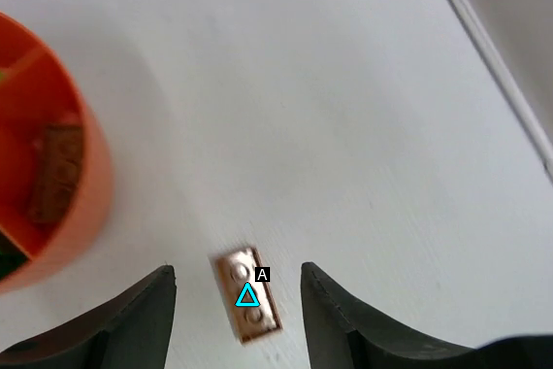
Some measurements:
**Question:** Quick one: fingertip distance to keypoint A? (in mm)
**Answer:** 141 mm

